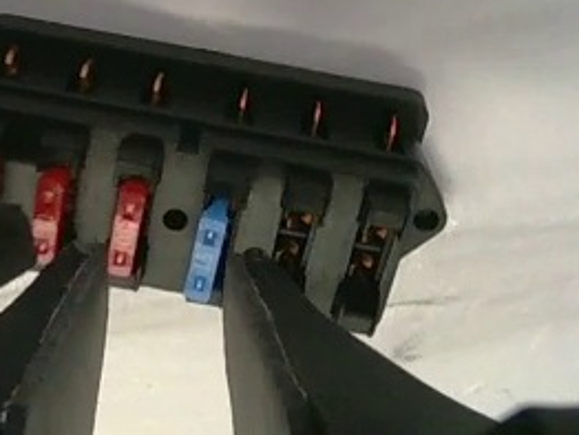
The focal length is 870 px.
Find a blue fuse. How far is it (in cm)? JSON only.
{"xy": [211, 237], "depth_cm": 17.2}
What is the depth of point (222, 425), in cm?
23.2
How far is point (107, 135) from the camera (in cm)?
17.2
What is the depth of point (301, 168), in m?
0.169
